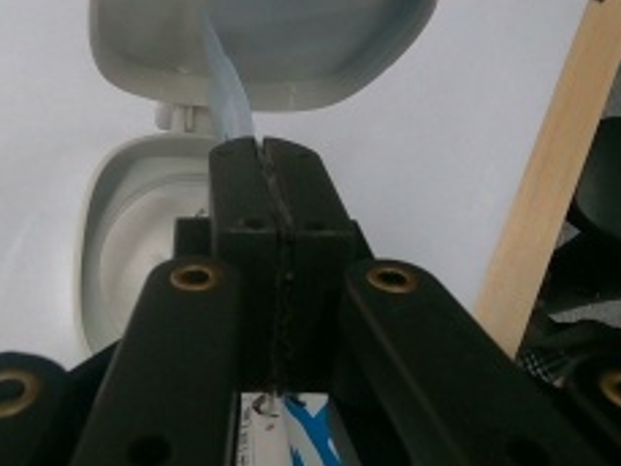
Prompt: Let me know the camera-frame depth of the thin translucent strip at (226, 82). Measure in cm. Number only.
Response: 14.8

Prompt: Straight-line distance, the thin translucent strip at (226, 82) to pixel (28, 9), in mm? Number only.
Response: 170

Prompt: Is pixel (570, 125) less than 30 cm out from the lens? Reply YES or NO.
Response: NO

